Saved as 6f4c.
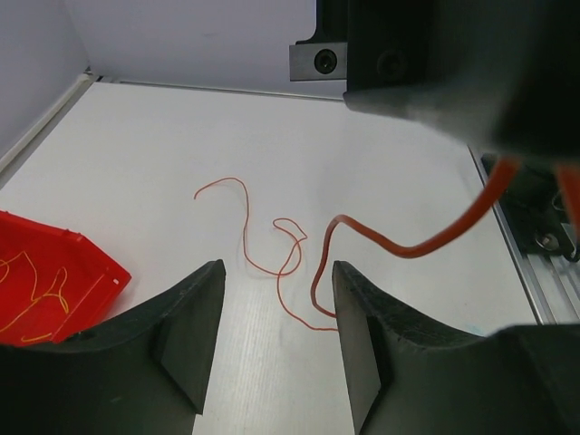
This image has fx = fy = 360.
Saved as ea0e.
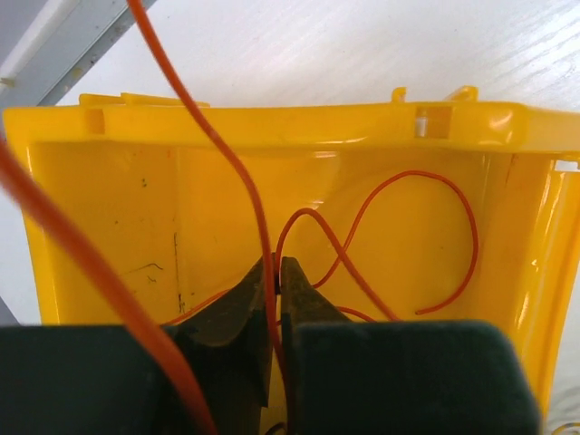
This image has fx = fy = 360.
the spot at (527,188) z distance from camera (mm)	110
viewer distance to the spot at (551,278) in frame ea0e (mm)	109
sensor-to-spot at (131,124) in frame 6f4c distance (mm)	601
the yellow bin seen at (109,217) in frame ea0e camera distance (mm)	143
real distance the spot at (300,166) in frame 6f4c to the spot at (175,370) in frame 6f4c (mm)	490
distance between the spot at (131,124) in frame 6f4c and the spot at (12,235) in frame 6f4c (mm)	288
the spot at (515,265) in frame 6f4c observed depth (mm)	456
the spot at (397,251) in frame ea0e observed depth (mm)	159
